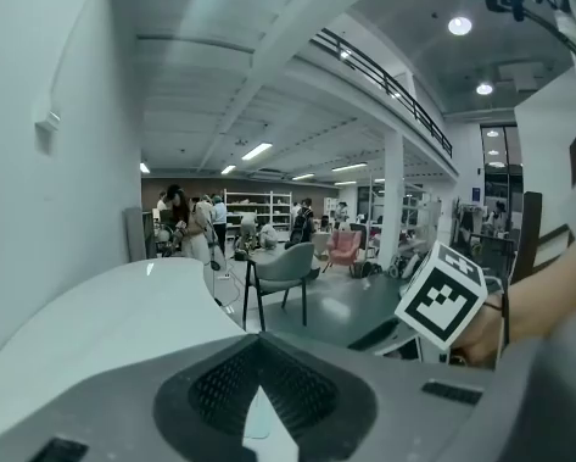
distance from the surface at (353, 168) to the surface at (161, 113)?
474.3 centimeters

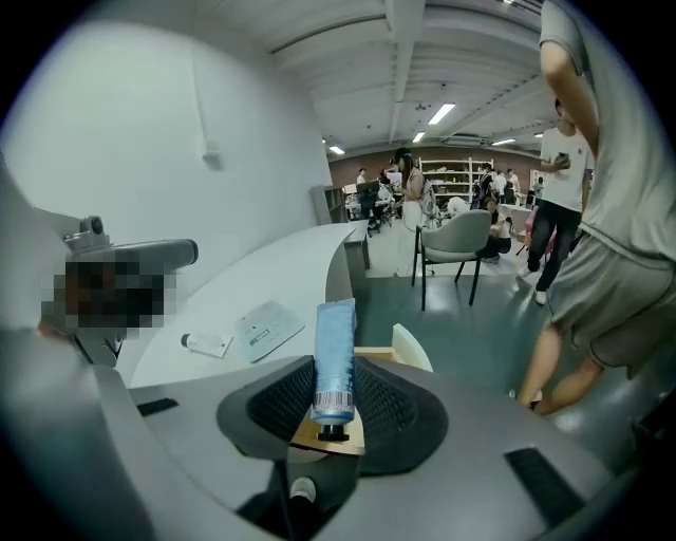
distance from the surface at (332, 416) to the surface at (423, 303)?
130.8 centimeters

